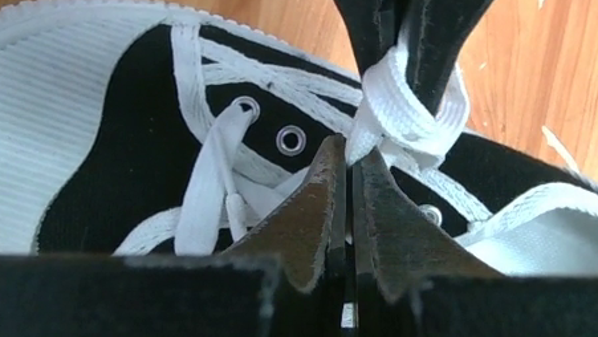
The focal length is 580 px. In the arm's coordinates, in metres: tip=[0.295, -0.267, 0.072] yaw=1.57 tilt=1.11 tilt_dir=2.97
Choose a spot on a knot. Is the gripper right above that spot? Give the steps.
Knot: at (394, 128)
Where the gripper would land: (293, 162)
Error right in the image ≈ -0.004 m
Error up in the image ≈ 0.002 m
Image right, in the arm's axes = (cos(yaw), sin(yaw)) = (cos(1.57), sin(1.57)) = (0.001, 1.000)
Image up, in the arm's axes = (-sin(yaw), cos(yaw)) = (-1.000, 0.001)
Move = error right × image right + error up × image up = -0.004 × (0.001, 1.000) + 0.002 × (-1.000, 0.001) = (-0.002, -0.004) m
Goal = tip + move = (0.295, -0.267) + (-0.002, -0.004) = (0.293, -0.271) m
Distance to move = √((-0.002)² + (-0.004)²) = 0.004 m
Lined up (within 0.02 m)? 0.004 < 0.02, so yes
